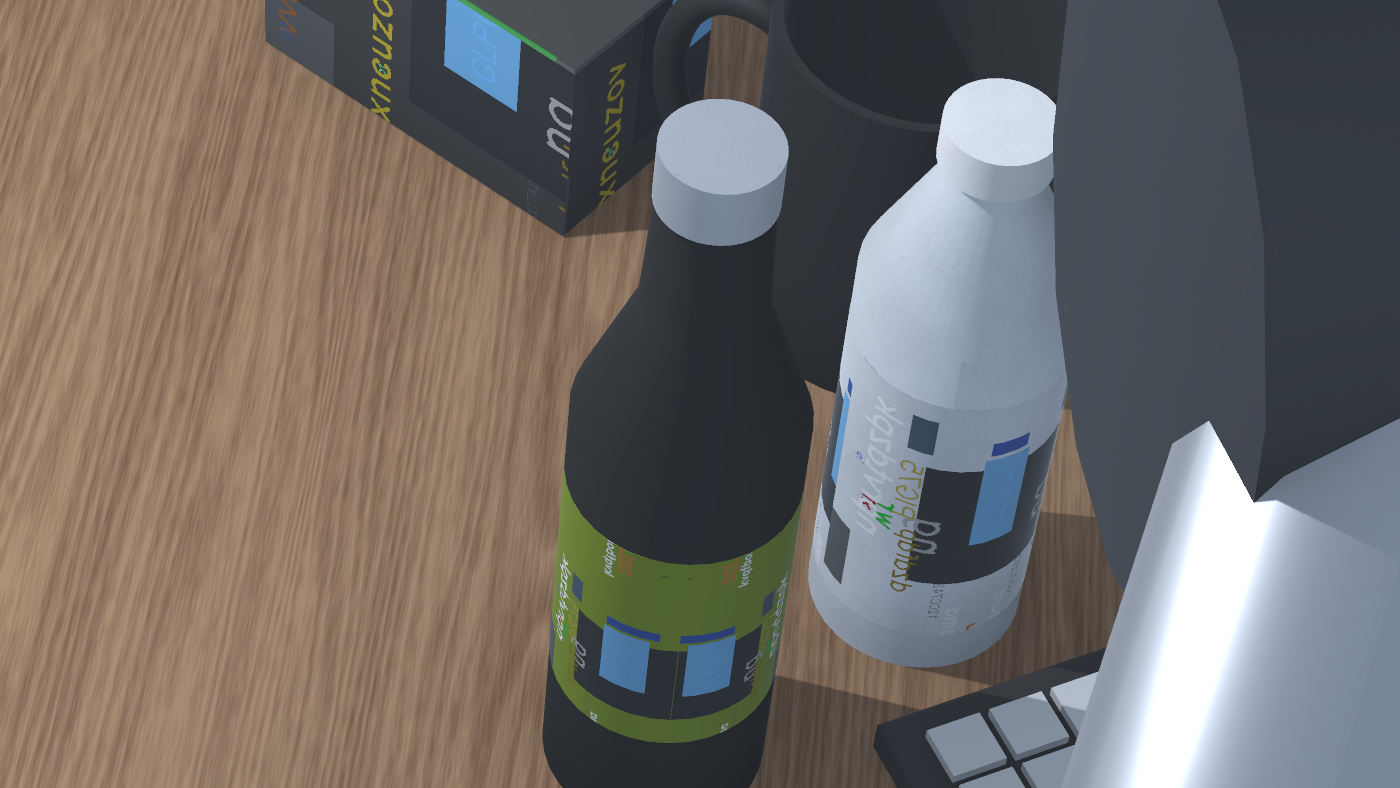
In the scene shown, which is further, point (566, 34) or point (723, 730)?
point (566, 34)

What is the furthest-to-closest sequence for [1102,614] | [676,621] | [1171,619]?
[1102,614]
[676,621]
[1171,619]

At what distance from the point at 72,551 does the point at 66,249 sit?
0.113m

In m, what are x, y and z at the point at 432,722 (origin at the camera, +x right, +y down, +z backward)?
(-0.072, 0.089, -1.077)

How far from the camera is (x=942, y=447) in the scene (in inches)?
40.50

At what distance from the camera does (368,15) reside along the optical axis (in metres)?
1.192

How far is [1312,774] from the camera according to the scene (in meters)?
0.461

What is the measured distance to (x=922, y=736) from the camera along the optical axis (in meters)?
1.069

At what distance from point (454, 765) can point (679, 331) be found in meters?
0.189

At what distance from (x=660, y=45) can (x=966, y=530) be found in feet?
0.611

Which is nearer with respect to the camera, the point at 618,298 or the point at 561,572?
the point at 561,572

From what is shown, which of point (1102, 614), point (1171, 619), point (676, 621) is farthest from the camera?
point (1102, 614)

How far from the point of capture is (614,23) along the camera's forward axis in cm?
115.5

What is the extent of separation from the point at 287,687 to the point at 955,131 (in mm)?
249

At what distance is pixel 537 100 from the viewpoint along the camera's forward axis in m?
1.161

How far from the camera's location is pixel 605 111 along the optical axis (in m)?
1.171

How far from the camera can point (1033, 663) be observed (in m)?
1.105

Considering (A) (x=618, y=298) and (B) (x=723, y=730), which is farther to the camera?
(A) (x=618, y=298)

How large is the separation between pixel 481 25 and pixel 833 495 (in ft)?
0.611

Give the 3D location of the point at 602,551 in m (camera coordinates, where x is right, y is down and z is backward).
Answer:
(-0.024, 0.039, -0.980)

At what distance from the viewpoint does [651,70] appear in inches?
46.51

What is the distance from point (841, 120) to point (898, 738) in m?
0.168

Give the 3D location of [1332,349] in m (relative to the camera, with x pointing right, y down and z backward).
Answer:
(0.076, -0.005, -0.480)
